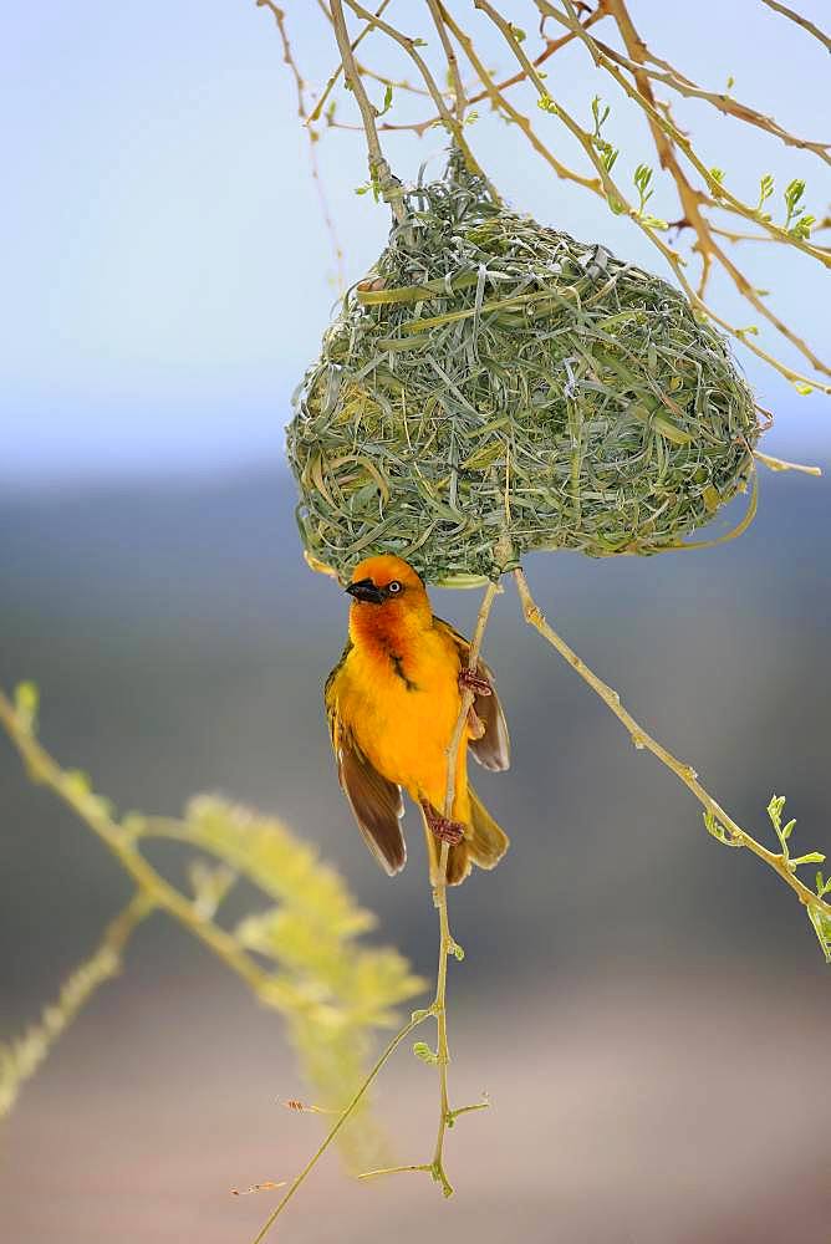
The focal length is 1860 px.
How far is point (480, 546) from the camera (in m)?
0.825
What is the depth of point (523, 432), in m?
0.797
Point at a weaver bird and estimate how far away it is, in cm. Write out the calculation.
Position in the image: (412, 723)
Edge pixels: (377, 559), (449, 882)
Span in pixels = √((449 - 377)² + (882 - 559)²) = 331 px
Real span ≈ 15.9 cm
Distance = focal length × real span / span in pixels = 1860 × 15.9 / 331 = 89.3 cm
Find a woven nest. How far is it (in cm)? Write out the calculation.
Position in the image: (511, 401)
Edge pixels: (295, 401), (750, 401)
Span in pixels = 750 - 295 = 455 px
Real span ≈ 19.8 cm
Distance = focal length × real span / span in pixels = 1860 × 19.8 / 455 = 80.9 cm
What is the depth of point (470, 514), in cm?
81.3
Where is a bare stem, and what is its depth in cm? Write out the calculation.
Position in the image: (441, 906)
Edge pixels: (445, 1194), (490, 587)
Span in pixels = √((490 - 445)² + (1194 - 587)²) = 609 px
Real span ≈ 26.1 cm
Distance = focal length × real span / span in pixels = 1860 × 26.1 / 609 = 79.7 cm
